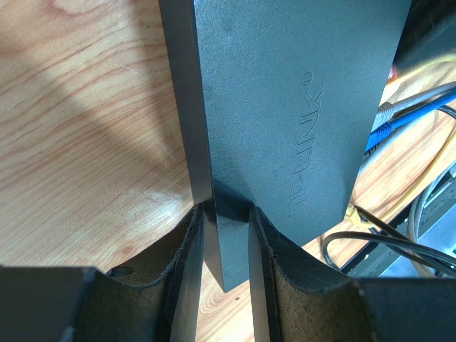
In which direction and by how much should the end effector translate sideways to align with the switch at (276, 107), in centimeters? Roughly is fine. right: 2cm
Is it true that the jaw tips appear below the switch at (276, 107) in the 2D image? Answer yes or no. yes
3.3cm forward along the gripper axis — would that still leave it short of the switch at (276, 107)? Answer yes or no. no
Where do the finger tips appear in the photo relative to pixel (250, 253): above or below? above
